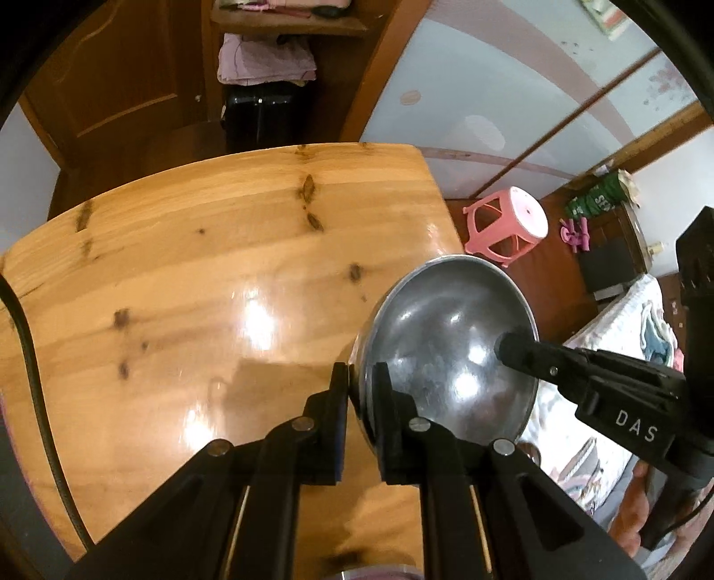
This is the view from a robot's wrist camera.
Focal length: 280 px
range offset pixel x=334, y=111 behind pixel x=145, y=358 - 0.380 meters.
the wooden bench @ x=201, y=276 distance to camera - 0.222 meters.
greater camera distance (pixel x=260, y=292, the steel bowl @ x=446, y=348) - Pixel x=260, y=292.
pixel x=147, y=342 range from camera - 0.195 meters.
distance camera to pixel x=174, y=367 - 0.199 meters.
